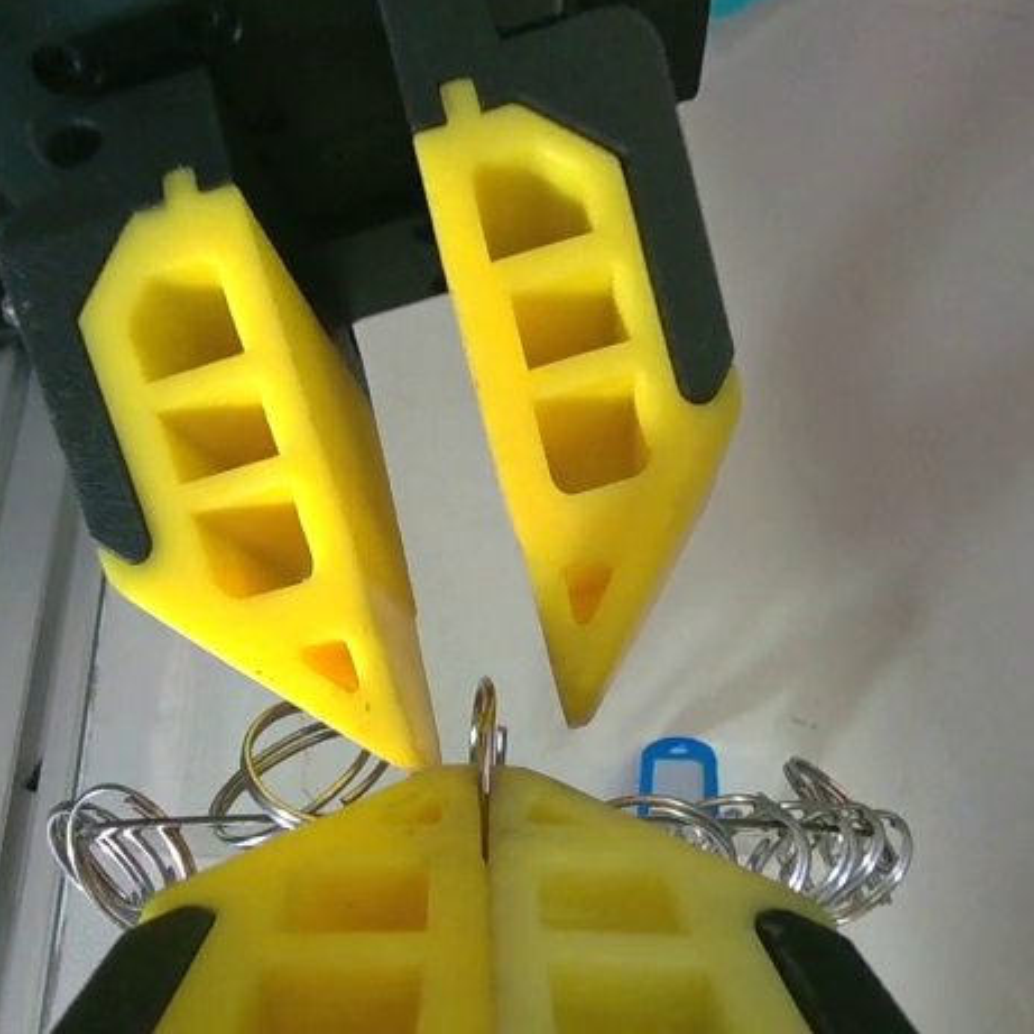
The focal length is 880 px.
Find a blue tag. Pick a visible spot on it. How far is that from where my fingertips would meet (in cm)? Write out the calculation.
Where the fingertips would meet: at (486, 810), depth ≈ 9.4 cm
Blue tag: at (674, 772), depth ≈ 26.6 cm
Ahead = object depth - fingertip depth = 26.6 - 9.4 = 17.2 cm
Right of the fingertips ≈ 5.9 cm
Down from the fingertips ≈ 5.0 cm
Distance = sqrt(ahead^2 + right^2 + down^2) = sqrt(17.2^2 + 5.9^2 + 5.0^2) = 18.9 cm
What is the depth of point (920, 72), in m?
0.438
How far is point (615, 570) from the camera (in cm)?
9.0
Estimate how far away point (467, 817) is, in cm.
7.8
